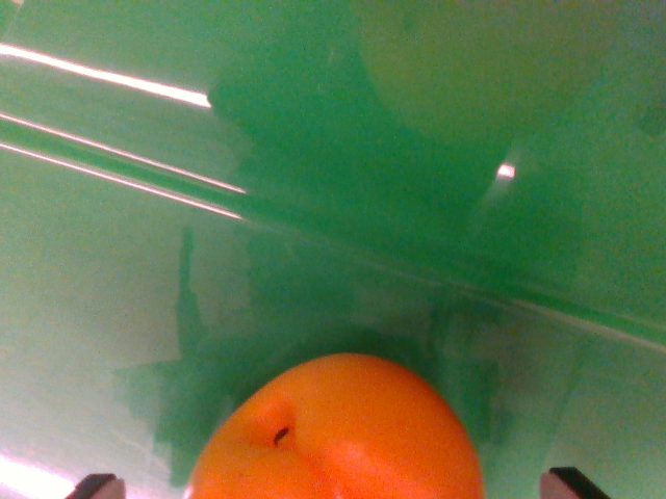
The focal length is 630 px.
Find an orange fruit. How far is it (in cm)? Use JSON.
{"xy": [348, 425], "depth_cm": 12.4}
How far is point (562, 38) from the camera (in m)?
0.17
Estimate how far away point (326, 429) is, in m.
0.12
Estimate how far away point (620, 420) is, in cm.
17.1
